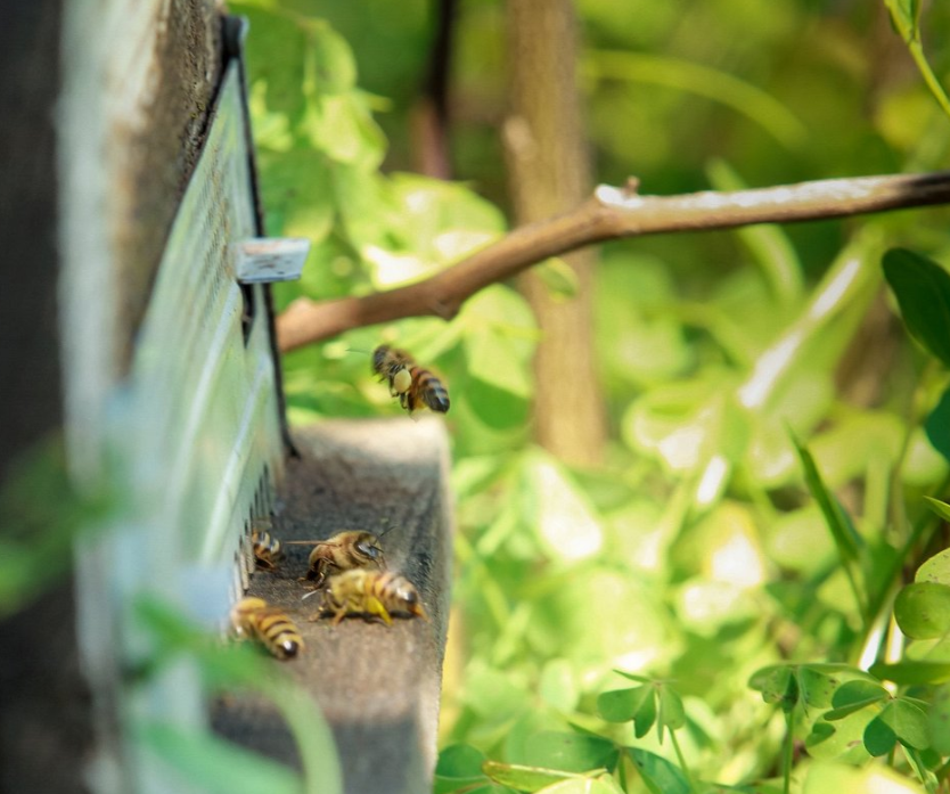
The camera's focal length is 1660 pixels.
Input: What depth does the camera see the metal tag on hive at?
(A) 25 centimeters
(B) 7 centimeters
(C) 13 centimeters
(D) 3 centimeters
Output: A
